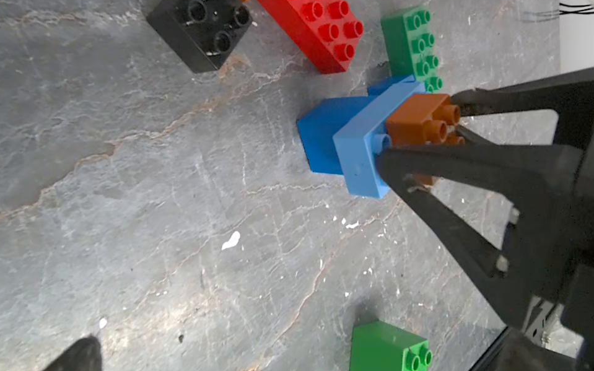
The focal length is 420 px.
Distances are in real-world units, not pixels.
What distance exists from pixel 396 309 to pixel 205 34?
244mm

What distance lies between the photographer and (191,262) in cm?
19.9

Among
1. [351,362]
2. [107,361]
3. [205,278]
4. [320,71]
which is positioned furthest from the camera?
[351,362]

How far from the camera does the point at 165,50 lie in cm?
17.6

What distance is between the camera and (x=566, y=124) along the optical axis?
18.1 cm

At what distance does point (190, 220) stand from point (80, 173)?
0.172 feet

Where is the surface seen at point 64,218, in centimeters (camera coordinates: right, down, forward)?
(-8.6, 1.1, 15.7)

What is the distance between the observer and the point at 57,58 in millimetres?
148

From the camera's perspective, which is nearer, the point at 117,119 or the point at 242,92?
the point at 117,119

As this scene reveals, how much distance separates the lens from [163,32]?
17.0 cm

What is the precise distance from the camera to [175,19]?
6.23 inches

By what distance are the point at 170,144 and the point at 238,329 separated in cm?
9.6

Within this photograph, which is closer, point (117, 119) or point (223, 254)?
point (117, 119)

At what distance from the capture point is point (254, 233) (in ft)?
0.735

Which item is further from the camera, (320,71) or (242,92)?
(320,71)

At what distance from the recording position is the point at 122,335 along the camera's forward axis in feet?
0.589

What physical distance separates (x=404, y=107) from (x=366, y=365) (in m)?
0.163

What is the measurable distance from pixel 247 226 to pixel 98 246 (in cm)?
7.3

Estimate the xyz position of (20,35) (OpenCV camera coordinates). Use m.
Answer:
(-0.096, -0.049, 0.138)

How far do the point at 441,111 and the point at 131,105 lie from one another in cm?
13.9

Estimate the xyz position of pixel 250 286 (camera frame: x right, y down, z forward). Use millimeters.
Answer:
(-24, 47, 225)

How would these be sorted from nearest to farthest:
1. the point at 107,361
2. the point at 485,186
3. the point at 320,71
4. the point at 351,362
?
the point at 485,186
the point at 107,361
the point at 320,71
the point at 351,362

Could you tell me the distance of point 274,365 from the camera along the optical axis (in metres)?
0.244
